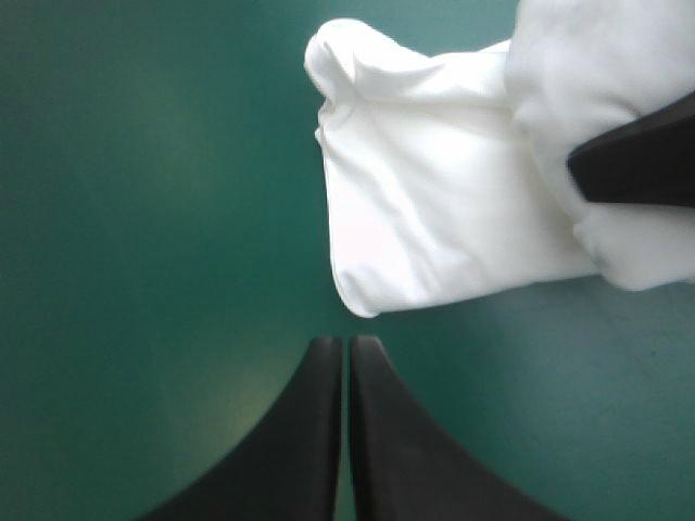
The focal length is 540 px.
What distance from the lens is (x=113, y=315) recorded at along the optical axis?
0.383 m

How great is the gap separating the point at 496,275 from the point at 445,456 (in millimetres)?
251

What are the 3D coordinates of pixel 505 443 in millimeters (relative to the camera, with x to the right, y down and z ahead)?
(95, 123, 318)

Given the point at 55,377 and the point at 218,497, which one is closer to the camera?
the point at 218,497

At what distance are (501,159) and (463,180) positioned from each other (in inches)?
1.00

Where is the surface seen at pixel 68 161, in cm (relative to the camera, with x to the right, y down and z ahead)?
(-20.5, -5.4, 40.5)

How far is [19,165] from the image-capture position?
41.4 cm

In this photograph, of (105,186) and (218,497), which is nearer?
(218,497)

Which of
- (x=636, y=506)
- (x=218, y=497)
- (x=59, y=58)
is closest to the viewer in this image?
(x=218, y=497)

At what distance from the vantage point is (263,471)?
6.8 centimetres

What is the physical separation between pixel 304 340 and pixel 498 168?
163 millimetres

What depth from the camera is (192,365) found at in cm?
36.6

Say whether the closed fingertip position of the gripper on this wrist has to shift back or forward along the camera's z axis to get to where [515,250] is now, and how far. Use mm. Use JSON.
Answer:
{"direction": "forward", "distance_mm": 191}

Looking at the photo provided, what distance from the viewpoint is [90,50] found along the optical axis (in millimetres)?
411

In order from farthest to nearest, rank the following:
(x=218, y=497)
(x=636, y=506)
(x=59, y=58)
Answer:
(x=59, y=58), (x=636, y=506), (x=218, y=497)

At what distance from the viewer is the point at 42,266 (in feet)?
1.313

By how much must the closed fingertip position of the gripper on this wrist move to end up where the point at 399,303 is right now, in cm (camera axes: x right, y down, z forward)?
(3.2, 1.0, 20.0)

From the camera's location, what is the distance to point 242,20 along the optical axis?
384 millimetres

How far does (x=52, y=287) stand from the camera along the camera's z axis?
1.302 ft

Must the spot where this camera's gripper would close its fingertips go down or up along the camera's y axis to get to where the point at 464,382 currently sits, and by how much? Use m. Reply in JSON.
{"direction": "down", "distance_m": 0.059}

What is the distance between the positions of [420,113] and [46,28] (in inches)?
12.00

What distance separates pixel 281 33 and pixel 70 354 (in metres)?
0.274

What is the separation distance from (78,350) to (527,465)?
0.308m

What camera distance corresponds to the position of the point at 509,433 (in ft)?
1.043

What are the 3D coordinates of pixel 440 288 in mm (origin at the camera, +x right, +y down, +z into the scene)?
(57, 32, 316)

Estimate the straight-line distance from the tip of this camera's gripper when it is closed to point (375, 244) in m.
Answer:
0.215

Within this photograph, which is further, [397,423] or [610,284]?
[610,284]
